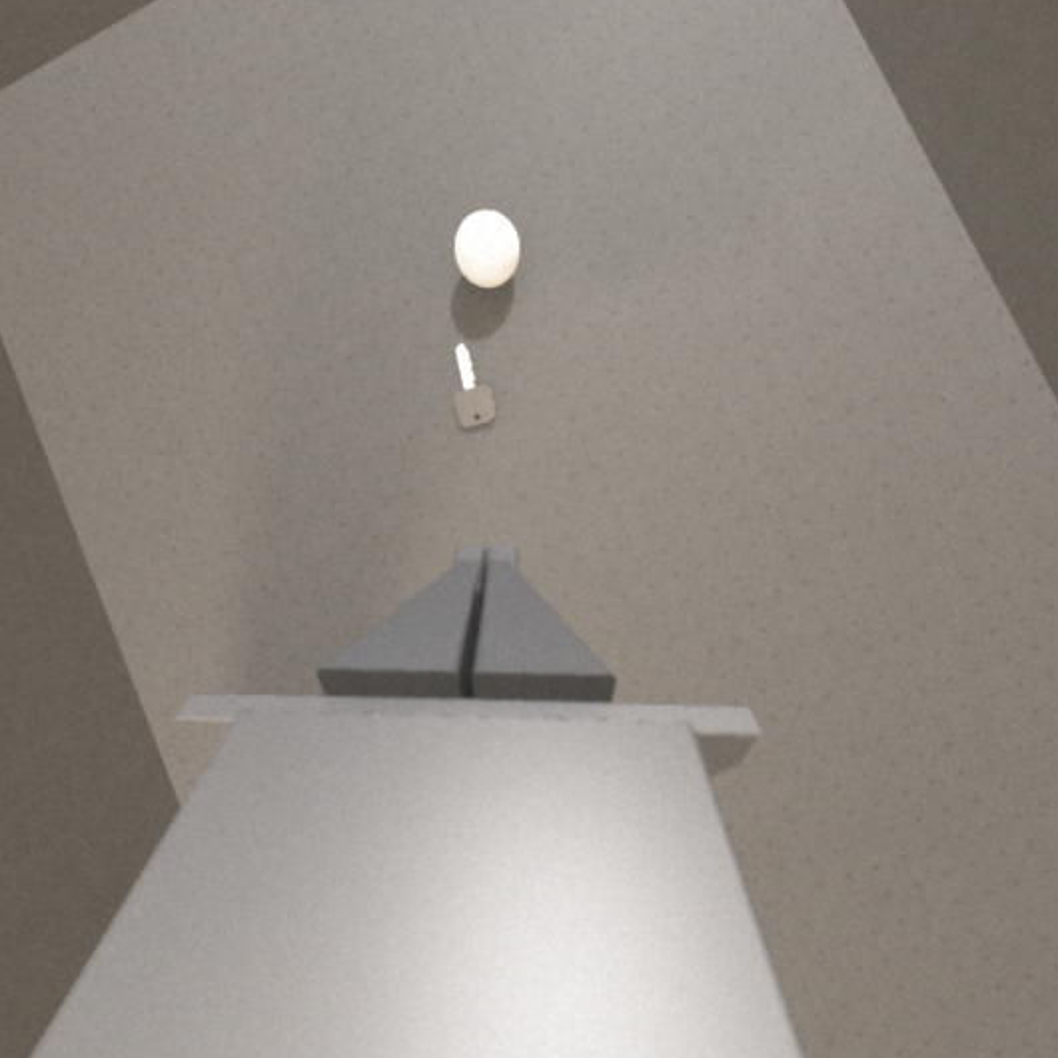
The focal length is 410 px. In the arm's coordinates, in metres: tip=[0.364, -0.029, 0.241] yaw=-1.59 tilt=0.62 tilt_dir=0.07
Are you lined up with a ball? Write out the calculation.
Ball: at (488, 248)
Where the gripper would land if lowered vertically: (518, 546)
Offset right in the picture ≈ -0.018 m
Offset up in the picture ≈ 0.180 m
Picture right, in the arm's axes = (cos(yaw), sin(yaw)) = (cos(-1.59), sin(-1.59)) = (-0.019, -1.000)
Picture up, in the arm's axes = (-sin(yaw), cos(yaw)) = (1.000, -0.019)
Move = offset right × picture right + offset up × picture up = -0.018 × (-0.019, -1.000) + 0.180 × (1.000, -0.019) = (0.180, 0.015) m
Target = tip + move = (0.364, -0.029) + (0.180, 0.015) = (0.544, -0.014) m
Distance to move = √(0.180² + 0.015²) = 0.181 m
Lined up (within 0.02 m)? 0.181 ≥ 0.02, so no
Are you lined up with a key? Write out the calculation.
Key: at (472, 396)
Where the gripper would land if lowered vertically: (518, 546)
Offset right in the picture ≈ -0.033 m
Offset up in the picture ≈ 0.101 m
Picture right, in the arm's axes = (cos(yaw), sin(yaw)) = (cos(-1.59), sin(-1.59)) = (-0.019, -1.000)
Picture up, in the arm's axes = (-sin(yaw), cos(yaw)) = (1.000, -0.019)
Move = offset right × picture right + offset up × picture up = -0.033 × (-0.019, -1.000) + 0.101 × (1.000, -0.019) = (0.102, 0.031) m
Target = tip + move = (0.364, -0.029) + (0.102, 0.031) = (0.466, 0.002) m
Distance to move = √(0.102² + 0.031²) = 0.107 m
Lined up (within 0.02 m)? 0.107 ≥ 0.02, so no
